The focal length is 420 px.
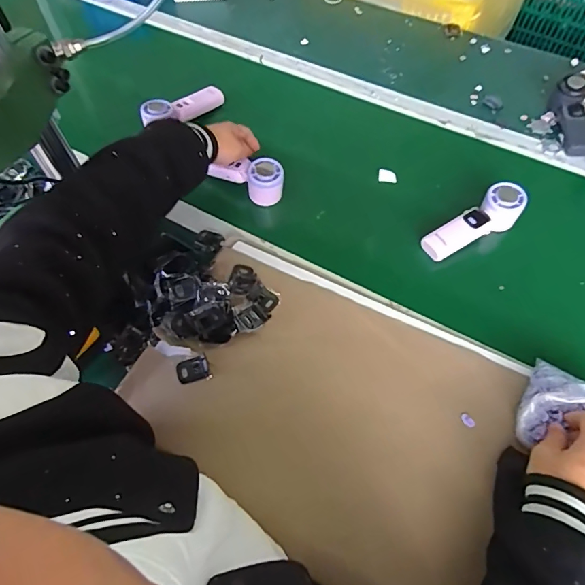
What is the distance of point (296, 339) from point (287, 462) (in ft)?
0.50

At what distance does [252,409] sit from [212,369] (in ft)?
0.24

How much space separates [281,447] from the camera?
0.50 metres

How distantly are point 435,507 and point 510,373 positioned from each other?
18.8 cm

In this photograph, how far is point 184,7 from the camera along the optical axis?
1017 mm

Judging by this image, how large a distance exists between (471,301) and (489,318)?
0.06 metres

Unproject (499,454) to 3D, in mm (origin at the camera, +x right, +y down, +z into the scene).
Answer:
(232, 181, 466)

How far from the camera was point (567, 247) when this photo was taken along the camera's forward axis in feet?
2.68

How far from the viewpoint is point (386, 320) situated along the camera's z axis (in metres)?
0.55

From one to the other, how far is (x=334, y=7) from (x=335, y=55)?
0.20 m

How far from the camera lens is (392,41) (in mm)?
906

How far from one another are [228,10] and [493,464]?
1107 mm

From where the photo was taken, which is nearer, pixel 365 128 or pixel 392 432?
pixel 392 432

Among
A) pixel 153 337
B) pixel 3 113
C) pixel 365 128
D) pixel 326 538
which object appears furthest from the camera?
pixel 365 128

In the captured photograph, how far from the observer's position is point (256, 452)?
1.626 ft

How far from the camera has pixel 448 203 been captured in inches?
28.18

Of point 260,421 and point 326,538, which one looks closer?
point 326,538

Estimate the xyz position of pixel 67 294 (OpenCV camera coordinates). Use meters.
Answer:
(-0.176, 0.002, 0.326)

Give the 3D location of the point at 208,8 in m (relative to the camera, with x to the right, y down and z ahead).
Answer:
(-0.205, -0.693, 1.016)

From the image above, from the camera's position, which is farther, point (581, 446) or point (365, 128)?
point (365, 128)

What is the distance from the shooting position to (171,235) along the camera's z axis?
640 mm

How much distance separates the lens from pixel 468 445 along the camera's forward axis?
47.4cm

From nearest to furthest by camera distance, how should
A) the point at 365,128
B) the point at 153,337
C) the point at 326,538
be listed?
the point at 326,538 → the point at 153,337 → the point at 365,128
